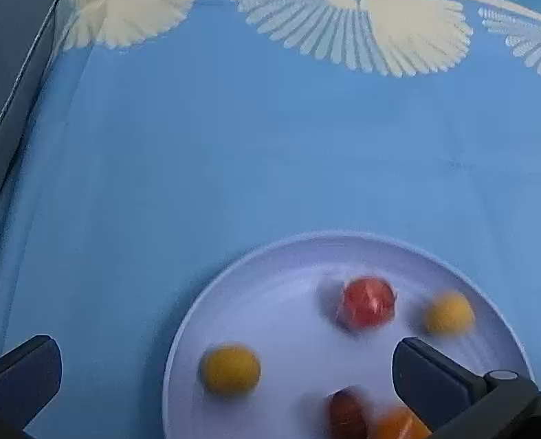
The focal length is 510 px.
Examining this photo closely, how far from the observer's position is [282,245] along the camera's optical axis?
0.280 metres

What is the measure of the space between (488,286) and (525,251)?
51 millimetres

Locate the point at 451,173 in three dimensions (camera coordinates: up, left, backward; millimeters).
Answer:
(35, -141, -381)

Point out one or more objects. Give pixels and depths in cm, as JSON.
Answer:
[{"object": "dark red date", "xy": [347, 417], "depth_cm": 23.8}, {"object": "yellow ball fruit", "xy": [449, 314], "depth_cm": 27.8}, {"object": "pale blue plate", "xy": [287, 268], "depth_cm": 28.2}]

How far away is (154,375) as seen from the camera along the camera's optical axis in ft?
0.813

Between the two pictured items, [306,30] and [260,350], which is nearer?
[260,350]

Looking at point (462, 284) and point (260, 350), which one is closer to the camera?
point (260, 350)

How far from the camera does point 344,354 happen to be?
266mm

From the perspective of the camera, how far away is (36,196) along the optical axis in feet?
0.971

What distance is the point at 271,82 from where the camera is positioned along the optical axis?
0.419m

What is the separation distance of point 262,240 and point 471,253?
14.6 centimetres

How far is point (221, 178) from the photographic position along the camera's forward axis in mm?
345

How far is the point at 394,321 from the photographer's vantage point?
28.1cm

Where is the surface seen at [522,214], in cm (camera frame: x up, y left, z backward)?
(0.4, -19.7, -36.4)

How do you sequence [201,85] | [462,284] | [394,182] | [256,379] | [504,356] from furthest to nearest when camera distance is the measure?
[201,85]
[394,182]
[462,284]
[504,356]
[256,379]

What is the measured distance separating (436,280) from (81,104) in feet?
0.919

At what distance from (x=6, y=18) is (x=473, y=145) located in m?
0.377

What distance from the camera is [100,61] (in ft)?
1.326
